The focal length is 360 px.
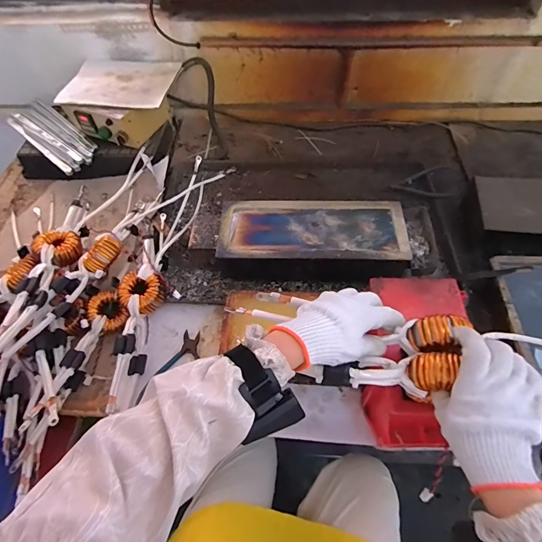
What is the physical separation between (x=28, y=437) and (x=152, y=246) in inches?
14.54

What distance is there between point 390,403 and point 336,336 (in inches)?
6.55

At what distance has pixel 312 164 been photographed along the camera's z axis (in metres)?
0.911

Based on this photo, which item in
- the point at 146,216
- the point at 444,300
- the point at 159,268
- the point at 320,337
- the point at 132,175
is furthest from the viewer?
the point at 132,175

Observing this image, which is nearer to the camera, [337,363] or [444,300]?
[337,363]

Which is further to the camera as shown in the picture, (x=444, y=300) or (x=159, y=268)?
(x=159, y=268)

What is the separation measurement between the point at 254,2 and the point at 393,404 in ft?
2.916

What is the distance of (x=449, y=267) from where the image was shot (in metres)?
0.703

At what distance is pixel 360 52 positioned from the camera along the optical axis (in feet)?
2.951

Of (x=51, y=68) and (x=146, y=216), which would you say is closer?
(x=146, y=216)

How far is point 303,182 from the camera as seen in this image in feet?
2.840

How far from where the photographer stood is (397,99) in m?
0.991

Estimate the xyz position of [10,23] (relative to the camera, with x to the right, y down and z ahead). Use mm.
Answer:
(-646, -615, 921)

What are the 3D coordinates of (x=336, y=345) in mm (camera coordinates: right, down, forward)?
(66, 75, 365)

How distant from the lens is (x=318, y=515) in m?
0.552

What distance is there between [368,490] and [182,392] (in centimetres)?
39.6

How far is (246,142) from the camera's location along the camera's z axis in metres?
0.987

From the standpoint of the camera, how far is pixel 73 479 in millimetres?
258

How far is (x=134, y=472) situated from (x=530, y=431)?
347 mm

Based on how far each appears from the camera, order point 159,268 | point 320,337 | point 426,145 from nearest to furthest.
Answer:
point 320,337 < point 159,268 < point 426,145

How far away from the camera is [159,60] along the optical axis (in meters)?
0.950

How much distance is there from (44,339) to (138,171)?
0.417 meters

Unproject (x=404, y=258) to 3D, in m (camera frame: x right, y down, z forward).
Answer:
(0.230, -0.021, 0.625)
